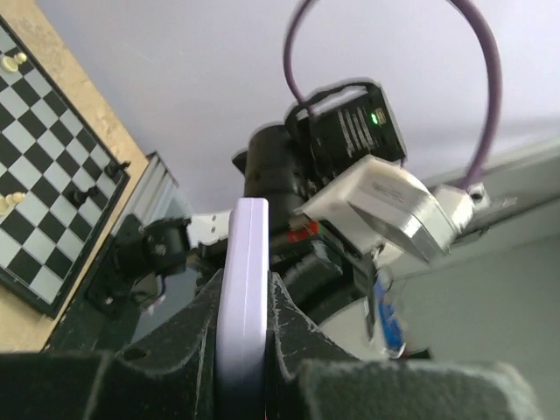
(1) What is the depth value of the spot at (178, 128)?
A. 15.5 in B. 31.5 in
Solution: B
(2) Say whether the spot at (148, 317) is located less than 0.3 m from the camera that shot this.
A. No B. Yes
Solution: A
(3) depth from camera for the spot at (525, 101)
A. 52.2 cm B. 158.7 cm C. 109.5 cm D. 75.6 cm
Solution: D
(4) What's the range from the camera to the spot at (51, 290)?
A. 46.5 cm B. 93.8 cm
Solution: A
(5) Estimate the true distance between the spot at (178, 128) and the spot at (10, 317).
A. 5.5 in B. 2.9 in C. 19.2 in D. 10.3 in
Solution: C
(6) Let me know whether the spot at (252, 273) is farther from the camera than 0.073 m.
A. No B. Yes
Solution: B
